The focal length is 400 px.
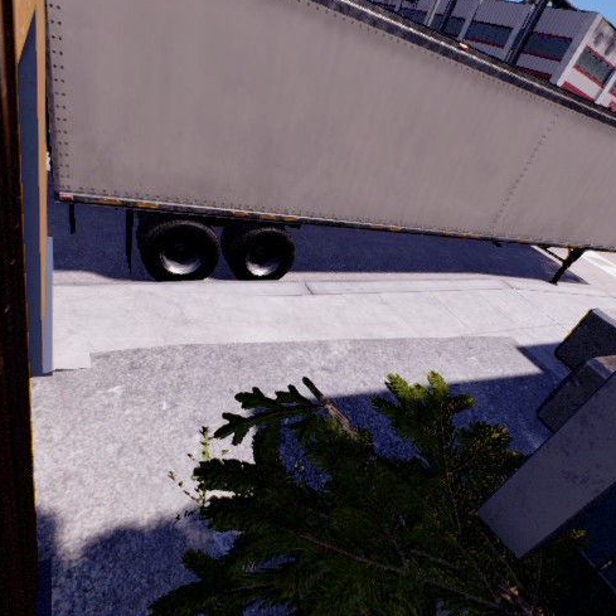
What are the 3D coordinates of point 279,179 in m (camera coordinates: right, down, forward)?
(-0.40, -1.79, 5.76)

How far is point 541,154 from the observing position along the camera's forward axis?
7.67 metres

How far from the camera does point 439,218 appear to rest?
7.56 m

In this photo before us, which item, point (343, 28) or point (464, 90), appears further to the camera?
point (464, 90)

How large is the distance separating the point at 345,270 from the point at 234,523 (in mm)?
7003

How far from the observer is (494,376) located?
5.58 m

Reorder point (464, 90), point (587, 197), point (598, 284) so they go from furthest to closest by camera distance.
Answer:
point (598, 284)
point (587, 197)
point (464, 90)

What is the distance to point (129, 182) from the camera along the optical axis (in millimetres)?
4969

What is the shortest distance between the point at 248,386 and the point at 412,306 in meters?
3.86

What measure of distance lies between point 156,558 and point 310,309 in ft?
12.0

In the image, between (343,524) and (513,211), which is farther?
(513,211)

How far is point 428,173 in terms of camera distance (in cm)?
681

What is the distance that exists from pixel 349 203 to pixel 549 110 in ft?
13.1

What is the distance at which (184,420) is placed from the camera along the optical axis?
3.29 m

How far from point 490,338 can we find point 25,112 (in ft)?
21.2

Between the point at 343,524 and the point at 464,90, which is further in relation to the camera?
the point at 464,90

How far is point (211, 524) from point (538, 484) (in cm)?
96

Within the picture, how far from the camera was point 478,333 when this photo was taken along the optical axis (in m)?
6.73

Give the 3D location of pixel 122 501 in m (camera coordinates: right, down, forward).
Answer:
(-1.23, 1.29, 2.65)

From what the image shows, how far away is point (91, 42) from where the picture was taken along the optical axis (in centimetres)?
409

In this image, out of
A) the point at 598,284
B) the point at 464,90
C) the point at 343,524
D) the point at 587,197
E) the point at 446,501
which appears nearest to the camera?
the point at 343,524

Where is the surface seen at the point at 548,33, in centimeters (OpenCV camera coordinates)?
(2546, -2894, 4347)

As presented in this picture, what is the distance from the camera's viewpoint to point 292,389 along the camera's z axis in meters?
1.44
